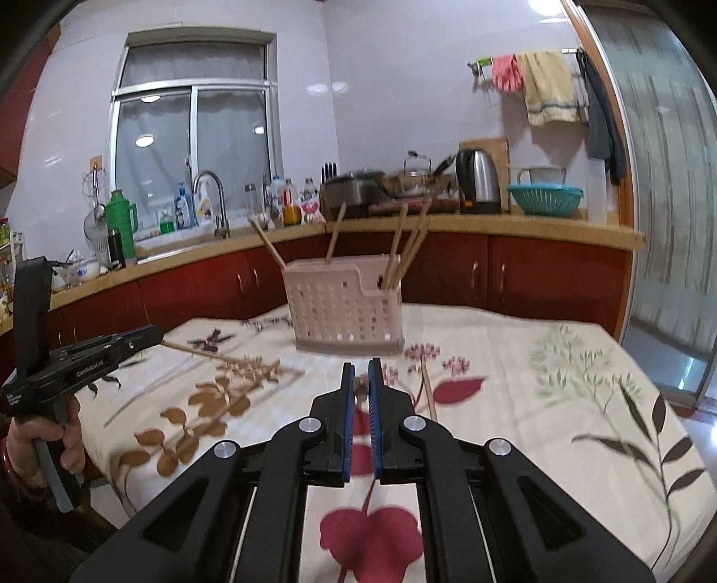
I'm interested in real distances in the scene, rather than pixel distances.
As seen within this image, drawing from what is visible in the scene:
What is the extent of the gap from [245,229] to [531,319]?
4.757ft

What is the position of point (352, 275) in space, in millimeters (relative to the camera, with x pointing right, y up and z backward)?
(-10, 39, -390)

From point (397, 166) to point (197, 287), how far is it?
48.17 inches

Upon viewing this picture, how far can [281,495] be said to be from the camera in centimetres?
4.7

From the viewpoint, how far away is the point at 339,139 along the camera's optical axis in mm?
1715

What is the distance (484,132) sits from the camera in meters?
1.003

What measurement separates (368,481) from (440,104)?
153.1 centimetres

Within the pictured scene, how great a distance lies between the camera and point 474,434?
0.810ft

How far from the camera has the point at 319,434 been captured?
0.073 m

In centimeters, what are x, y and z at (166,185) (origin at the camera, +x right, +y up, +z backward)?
(-115.8, 70.2, -124.0)

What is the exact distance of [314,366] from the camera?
41.8 centimetres

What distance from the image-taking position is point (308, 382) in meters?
0.377

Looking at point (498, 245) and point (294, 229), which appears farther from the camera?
point (294, 229)

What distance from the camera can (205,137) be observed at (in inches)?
51.96

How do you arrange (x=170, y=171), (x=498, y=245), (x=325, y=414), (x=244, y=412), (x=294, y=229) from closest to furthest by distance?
(x=325, y=414)
(x=244, y=412)
(x=498, y=245)
(x=294, y=229)
(x=170, y=171)

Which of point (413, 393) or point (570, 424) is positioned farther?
point (413, 393)

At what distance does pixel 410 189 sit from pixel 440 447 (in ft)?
3.596
